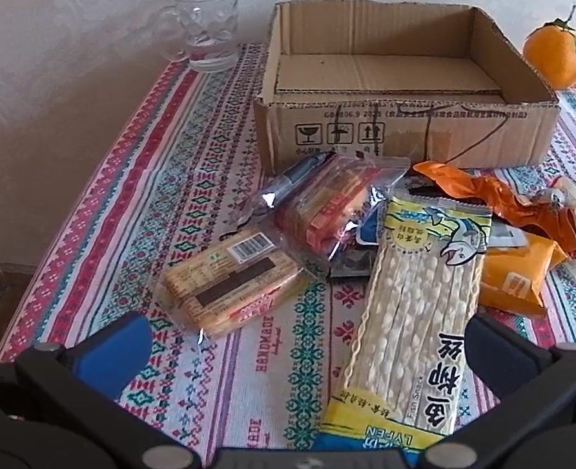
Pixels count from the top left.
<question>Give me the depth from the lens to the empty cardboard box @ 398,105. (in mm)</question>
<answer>345</answer>
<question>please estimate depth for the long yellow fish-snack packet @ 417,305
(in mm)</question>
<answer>261</answer>
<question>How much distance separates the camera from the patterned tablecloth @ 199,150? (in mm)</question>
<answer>433</answer>
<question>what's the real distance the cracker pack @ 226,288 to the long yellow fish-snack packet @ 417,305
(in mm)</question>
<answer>112</answer>
